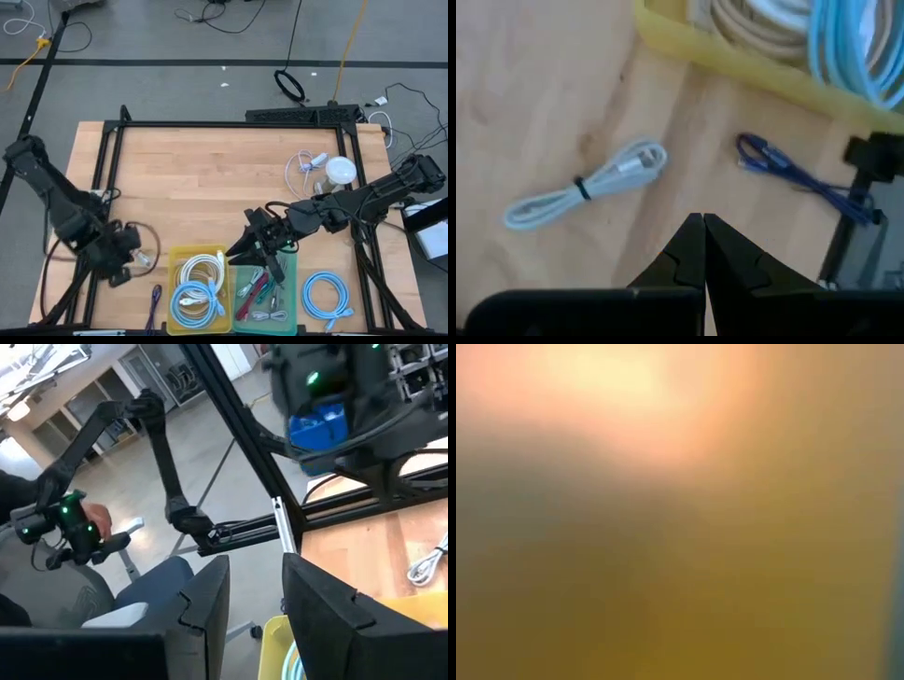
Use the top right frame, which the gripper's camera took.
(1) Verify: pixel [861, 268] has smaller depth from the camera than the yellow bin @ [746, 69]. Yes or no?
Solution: no
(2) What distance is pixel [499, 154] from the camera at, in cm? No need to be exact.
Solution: 20 cm
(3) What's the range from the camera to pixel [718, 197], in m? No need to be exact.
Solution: 0.25 m
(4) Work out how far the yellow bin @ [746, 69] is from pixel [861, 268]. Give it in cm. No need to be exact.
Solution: 22 cm
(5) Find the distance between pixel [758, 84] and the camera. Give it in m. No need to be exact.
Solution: 0.24 m
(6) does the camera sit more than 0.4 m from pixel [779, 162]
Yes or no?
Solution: no
